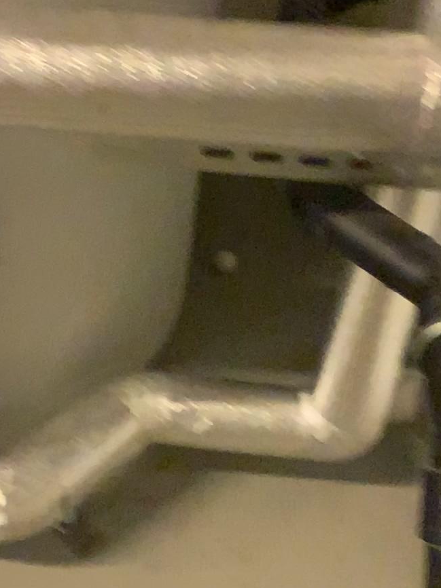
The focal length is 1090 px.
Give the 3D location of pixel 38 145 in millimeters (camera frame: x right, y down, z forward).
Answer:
(-223, -183, 1322)

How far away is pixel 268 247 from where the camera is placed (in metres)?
2.03

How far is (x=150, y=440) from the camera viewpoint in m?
1.52

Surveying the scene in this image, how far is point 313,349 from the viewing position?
1821mm

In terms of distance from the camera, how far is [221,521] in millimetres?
1574

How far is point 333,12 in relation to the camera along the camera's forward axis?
1.64m

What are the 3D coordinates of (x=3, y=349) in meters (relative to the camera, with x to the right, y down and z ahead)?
(-0.31, 0.08, 1.51)

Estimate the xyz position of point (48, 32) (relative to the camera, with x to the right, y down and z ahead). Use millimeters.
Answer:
(-146, -222, 914)

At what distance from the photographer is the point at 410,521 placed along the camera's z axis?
1.62 metres

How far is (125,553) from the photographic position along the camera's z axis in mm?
1514

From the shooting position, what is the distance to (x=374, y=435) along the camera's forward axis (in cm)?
165

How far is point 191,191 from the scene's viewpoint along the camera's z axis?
1.80 metres
